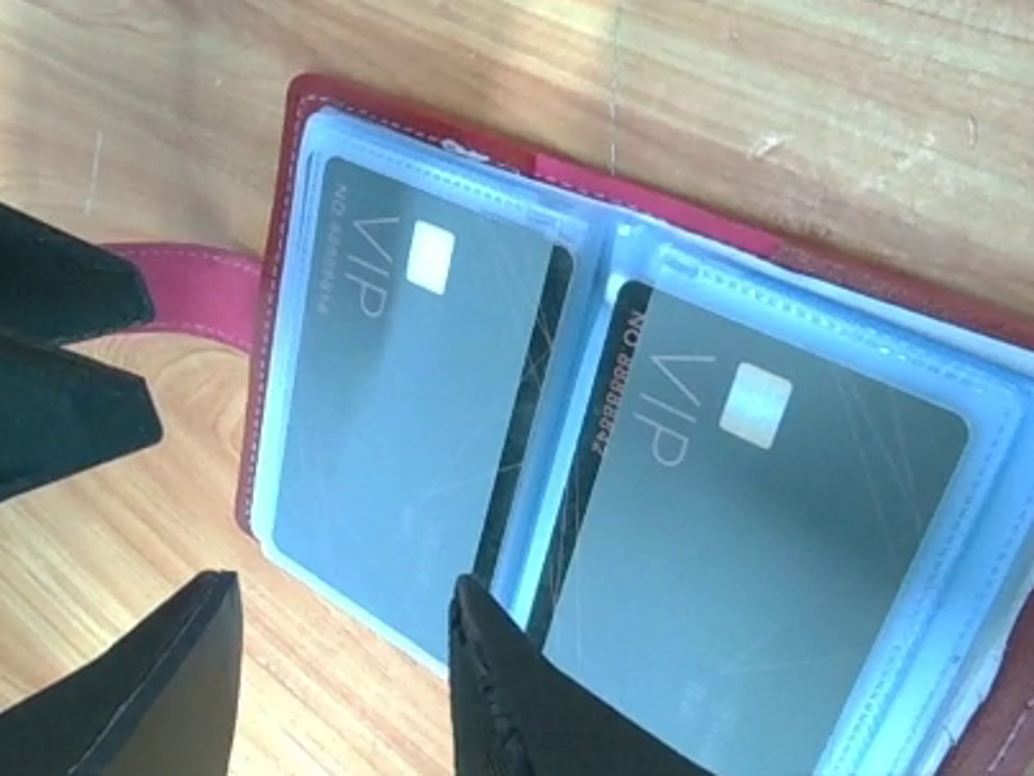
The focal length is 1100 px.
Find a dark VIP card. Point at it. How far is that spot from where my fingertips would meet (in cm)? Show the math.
Where the fingertips would meet: pixel (334, 603), depth ≈ 14.9 cm
Dark VIP card: pixel (761, 475), depth ≈ 15.9 cm
Ahead = object depth − fingertip depth = 15.9 − 14.9 = 1.0 cm
Right of the fingertips ≈ 6.1 cm
Down from the fingertips ≈ -1.7 cm
Total distance = √(ahead² + right² + down²) = √(1.0² + 6.1² + (-1.7)²) = 6.4 cm
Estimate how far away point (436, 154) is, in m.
0.188
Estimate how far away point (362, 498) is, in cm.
22.0
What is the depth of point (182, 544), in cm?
28.4
